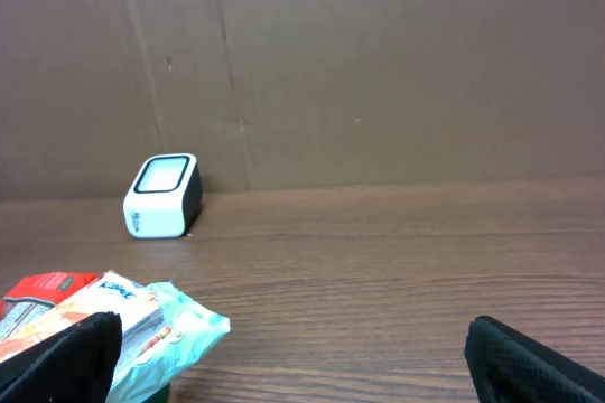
- If the camera's near clipping plane were pushed steadily outward, which of the red package at [43, 290] or the soft green packet at [199, 326] would get clipped first?
(A) the soft green packet
(B) the red package
- A
- Suppose scene points in front of the lens get negative z values. Which object's z is the minimum of the two, the red package at [43, 290] or the soft green packet at [199, 326]?
(A) the soft green packet
(B) the red package
- B
- The arm must reach the red package at [43, 290], starting from the soft green packet at [199, 326]; which direction across the image is that, right or left?
(A) left
(B) right
- A
- If image x increased to the left instead, would the x of the red package at [43, 290] minus the x of the soft green packet at [199, 326] be positive or negative?
(A) positive
(B) negative
- A
